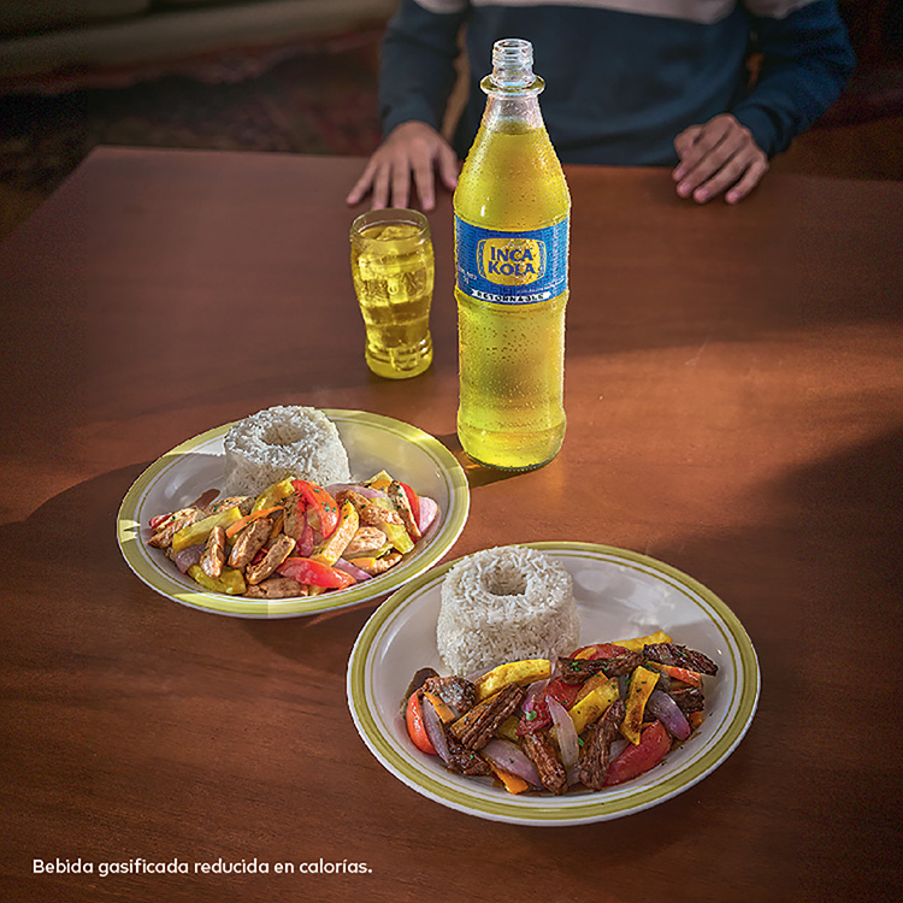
Teleop here, how wide is the glass bottle of soda so I can set the jaws? No need to be exact.
8 centimeters
Which is the more distant of the drinking glass and the white plate with yellow rim at x=603, y=618?
the drinking glass
The drinking glass: how wide? No need to be exact.
6 centimeters
Work out how long the drinking glass is. No need to be exact.
15 centimeters
The beef stir fry at x=564, y=715 or the red tomato slice at x=314, y=573 bigger?
the beef stir fry
